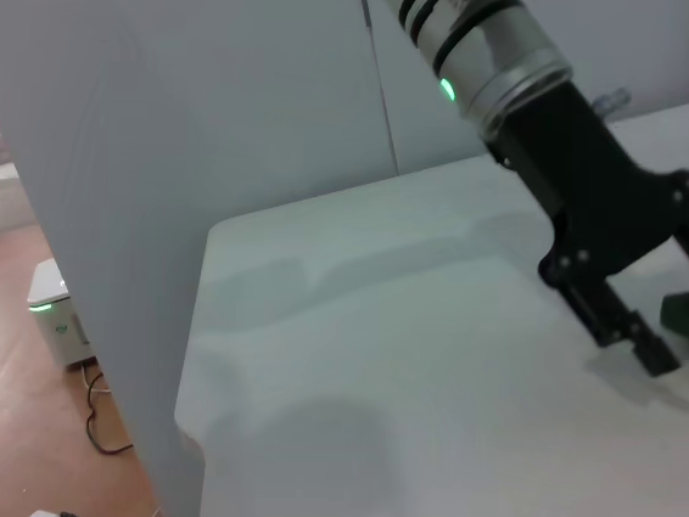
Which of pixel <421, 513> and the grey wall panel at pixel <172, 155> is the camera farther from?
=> It's the grey wall panel at pixel <172, 155>.
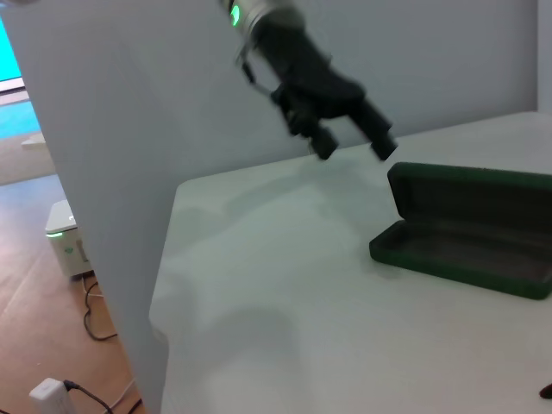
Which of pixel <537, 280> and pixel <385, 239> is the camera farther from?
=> It's pixel <385, 239>.
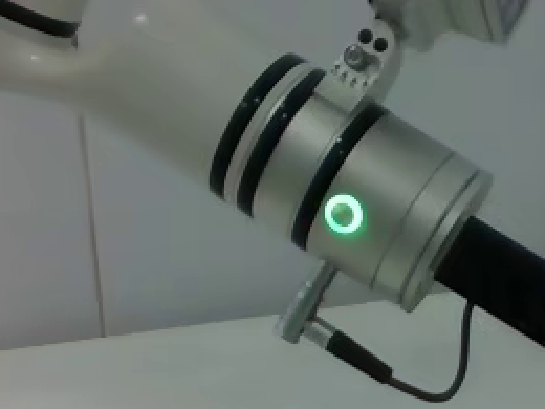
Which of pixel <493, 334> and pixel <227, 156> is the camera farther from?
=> It's pixel <493, 334>.
